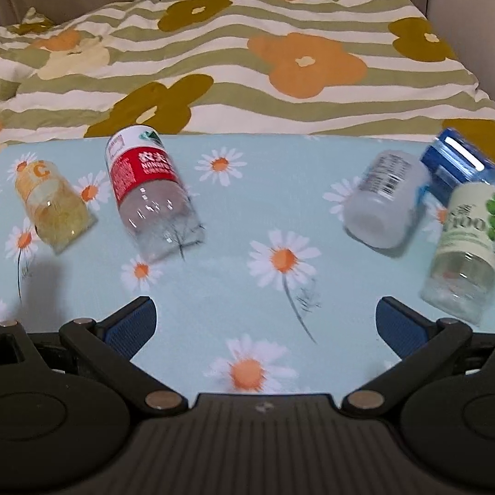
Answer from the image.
To land on the blue cup near (461, 161), should the green-labelled cup near (466, 249) move up or down on screen?
Answer: up
in this photo, which way does the red-labelled cup near (149, 193) have to slide to end up at the green-labelled cup near (466, 249): right or left?
Answer: right
Is the width of the red-labelled cup near (149, 193) greater than 78 mm? Return a boolean.
Answer: false
Measured against the yellow cup near (52, 205), does the white cup near (388, 200) sit left or right in the frame?
Answer: right
